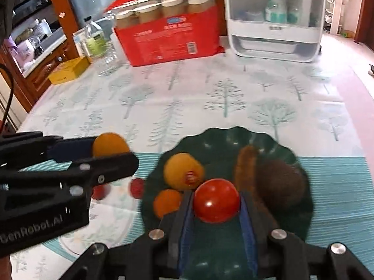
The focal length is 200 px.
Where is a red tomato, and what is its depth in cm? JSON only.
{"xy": [217, 201], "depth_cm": 10.7}
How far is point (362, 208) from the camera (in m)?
0.244
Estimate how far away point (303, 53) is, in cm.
48.1
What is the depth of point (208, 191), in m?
0.110
